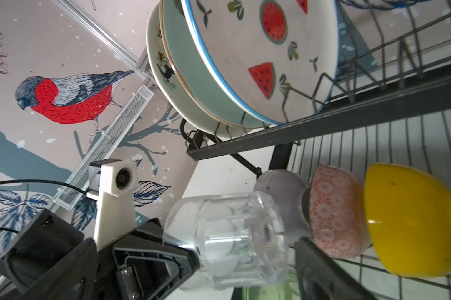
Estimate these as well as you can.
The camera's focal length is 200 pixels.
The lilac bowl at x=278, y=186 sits 9.5in from the gripper's fingertips.
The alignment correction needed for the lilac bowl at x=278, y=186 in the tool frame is 5.0in to the right and 4.5in down.
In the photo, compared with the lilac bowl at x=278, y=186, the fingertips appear lower.
